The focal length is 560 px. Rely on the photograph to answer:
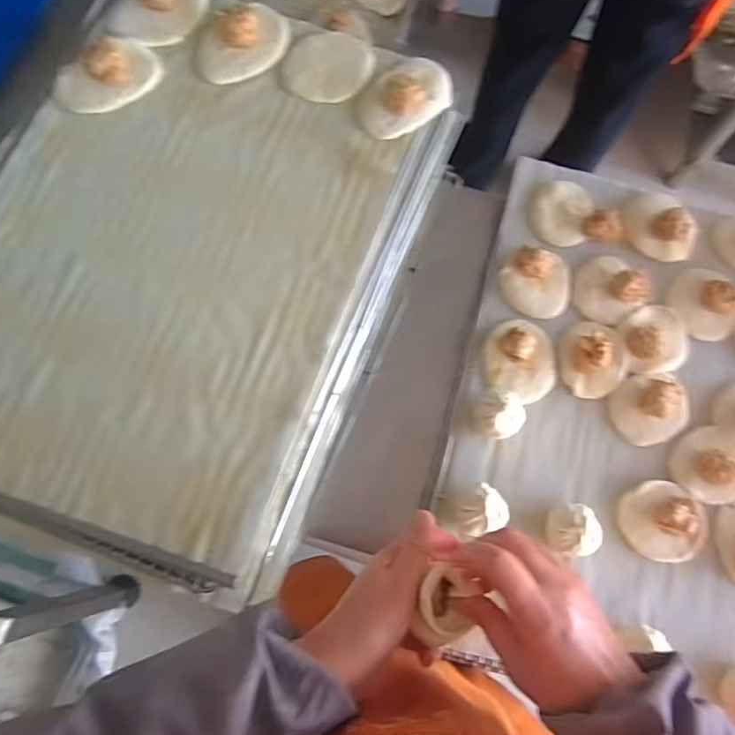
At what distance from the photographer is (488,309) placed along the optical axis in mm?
668

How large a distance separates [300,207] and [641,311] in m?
0.422

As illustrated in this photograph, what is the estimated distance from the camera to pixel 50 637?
1.269 metres

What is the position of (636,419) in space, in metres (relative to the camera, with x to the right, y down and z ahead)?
(0.308, 0.060, 0.614)

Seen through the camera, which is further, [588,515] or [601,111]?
[601,111]

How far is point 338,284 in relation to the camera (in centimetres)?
57.6

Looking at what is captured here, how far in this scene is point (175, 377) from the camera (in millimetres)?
549

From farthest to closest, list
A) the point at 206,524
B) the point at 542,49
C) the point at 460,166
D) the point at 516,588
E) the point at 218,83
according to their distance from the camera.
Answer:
the point at 460,166
the point at 542,49
the point at 218,83
the point at 206,524
the point at 516,588

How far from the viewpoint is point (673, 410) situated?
60.0cm

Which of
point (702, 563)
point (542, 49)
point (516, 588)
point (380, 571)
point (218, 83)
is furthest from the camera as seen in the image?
point (542, 49)

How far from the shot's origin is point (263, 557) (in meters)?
0.539

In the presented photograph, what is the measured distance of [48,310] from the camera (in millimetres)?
563

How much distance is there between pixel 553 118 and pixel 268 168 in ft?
3.344

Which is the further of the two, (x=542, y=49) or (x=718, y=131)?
(x=718, y=131)

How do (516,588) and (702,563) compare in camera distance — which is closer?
(516,588)

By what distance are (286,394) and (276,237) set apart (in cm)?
17.0

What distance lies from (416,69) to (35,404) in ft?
1.768

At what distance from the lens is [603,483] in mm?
611

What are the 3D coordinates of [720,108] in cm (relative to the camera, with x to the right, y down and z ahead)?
(92.5, -67.6, 139.8)

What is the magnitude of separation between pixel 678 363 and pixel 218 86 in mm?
625

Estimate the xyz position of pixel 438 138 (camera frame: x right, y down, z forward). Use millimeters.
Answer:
(87, -273, 663)

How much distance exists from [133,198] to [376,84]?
0.967 feet

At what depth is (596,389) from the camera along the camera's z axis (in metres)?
0.627
